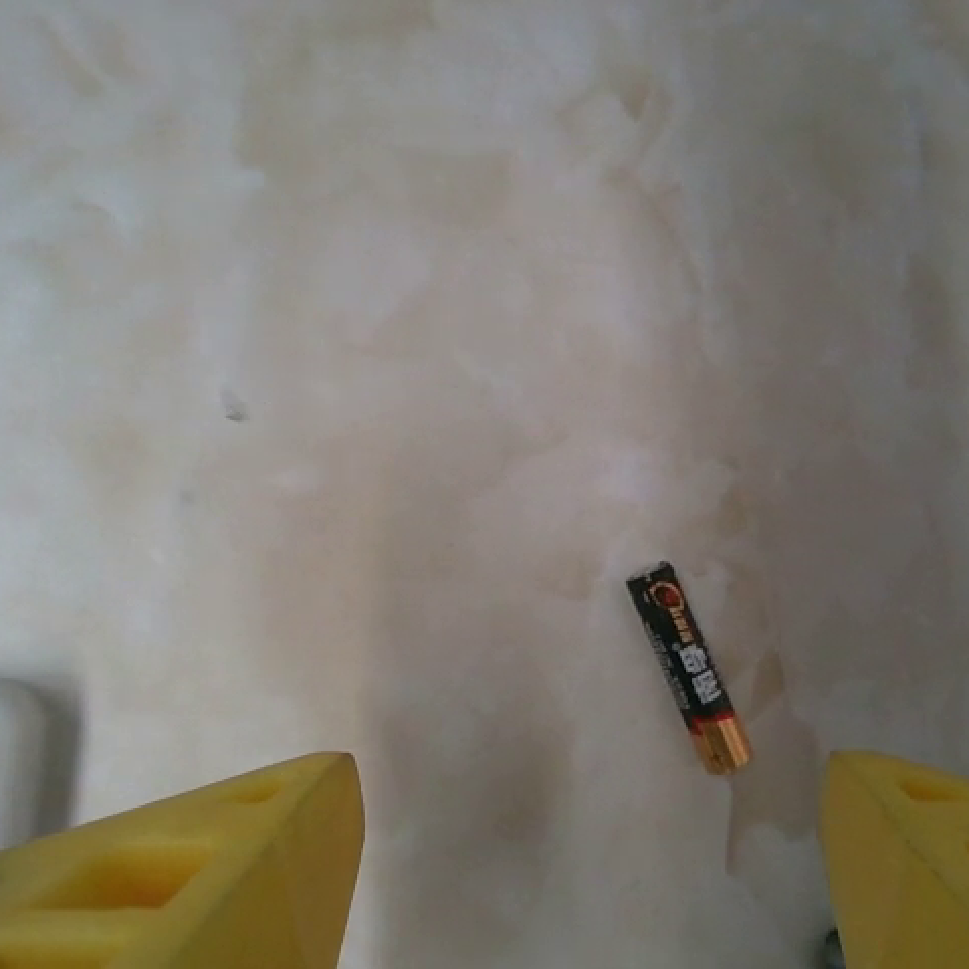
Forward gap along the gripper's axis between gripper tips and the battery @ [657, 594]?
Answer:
The battery @ [657, 594] is 6 cm ahead.
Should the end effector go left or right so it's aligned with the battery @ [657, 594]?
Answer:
Easy: right.
